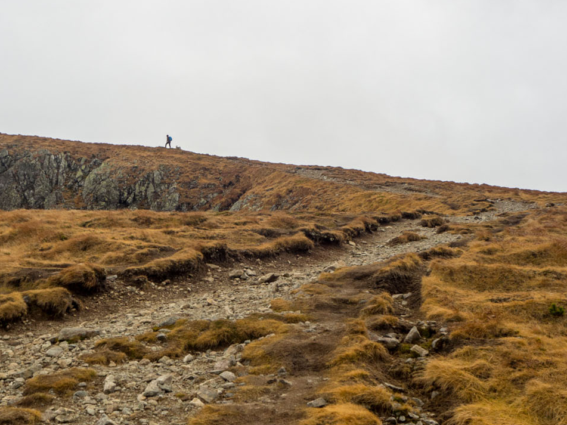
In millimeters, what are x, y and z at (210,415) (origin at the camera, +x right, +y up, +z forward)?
(-1671, -4625, 10570)

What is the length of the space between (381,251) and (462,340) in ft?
62.1

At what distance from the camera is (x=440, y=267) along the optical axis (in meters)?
23.7

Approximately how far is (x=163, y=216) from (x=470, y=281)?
2964 cm

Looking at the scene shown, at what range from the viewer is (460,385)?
39.6 ft

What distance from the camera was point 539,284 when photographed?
20960mm

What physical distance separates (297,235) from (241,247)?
5324 millimetres

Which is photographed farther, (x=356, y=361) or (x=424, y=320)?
(x=424, y=320)

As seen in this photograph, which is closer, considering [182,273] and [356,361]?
[356,361]

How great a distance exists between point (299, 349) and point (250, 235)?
20534mm

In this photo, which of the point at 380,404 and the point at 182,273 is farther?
the point at 182,273

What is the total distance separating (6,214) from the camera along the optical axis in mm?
40124

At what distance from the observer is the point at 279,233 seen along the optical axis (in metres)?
36.7

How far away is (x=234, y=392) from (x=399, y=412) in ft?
13.5

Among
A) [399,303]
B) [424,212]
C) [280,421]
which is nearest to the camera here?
[280,421]

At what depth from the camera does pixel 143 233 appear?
108 ft

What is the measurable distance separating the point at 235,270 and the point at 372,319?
12.2 meters

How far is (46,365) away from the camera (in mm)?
14132

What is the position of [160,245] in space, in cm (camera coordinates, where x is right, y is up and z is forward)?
(-767, -211, 2900)

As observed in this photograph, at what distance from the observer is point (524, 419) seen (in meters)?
10.4

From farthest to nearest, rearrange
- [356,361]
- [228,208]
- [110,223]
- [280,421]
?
[228,208] > [110,223] > [356,361] > [280,421]

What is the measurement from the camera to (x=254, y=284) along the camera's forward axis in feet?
83.9

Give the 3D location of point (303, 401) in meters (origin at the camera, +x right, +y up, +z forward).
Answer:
(0.47, -4.59, 11.34)
